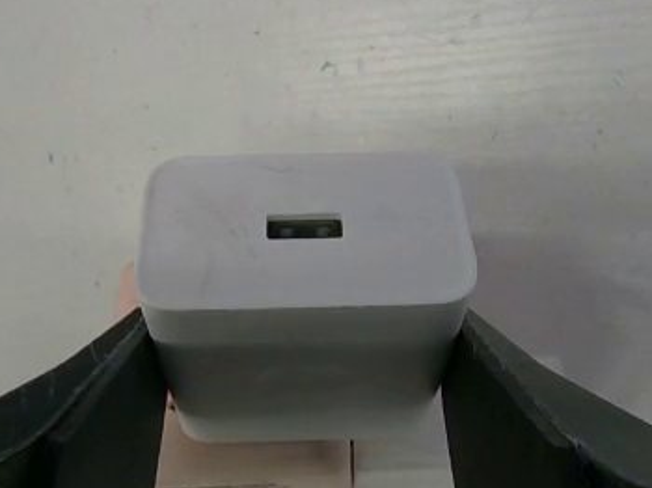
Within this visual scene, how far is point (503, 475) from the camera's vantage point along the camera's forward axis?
10.0 cm

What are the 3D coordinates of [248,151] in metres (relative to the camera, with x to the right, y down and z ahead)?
(-0.029, -0.034, 0.274)

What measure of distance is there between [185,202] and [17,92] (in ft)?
0.860

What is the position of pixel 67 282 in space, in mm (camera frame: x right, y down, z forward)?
(-123, 18, 347)

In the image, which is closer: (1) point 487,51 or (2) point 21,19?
(1) point 487,51

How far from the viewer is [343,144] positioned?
9.90 inches

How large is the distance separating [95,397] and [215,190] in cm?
4.0

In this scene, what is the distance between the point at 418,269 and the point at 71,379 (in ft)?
0.176

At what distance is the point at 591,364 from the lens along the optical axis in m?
0.219

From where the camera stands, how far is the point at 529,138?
21.7 cm

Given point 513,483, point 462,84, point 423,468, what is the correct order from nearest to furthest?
point 513,483 → point 462,84 → point 423,468

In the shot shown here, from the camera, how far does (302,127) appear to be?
0.259 metres

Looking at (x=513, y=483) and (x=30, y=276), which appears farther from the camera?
(x=30, y=276)

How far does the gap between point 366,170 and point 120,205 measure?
0.704ft

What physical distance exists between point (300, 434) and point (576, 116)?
124mm

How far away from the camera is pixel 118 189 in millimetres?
316

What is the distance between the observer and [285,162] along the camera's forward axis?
125 mm

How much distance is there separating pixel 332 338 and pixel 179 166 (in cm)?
3.9

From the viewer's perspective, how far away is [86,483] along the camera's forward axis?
0.092 m

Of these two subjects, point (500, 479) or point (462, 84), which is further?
point (462, 84)

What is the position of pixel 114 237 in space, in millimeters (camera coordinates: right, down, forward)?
(-94, -3, 323)

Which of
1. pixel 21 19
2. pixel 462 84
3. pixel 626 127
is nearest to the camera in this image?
pixel 626 127

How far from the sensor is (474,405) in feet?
0.387
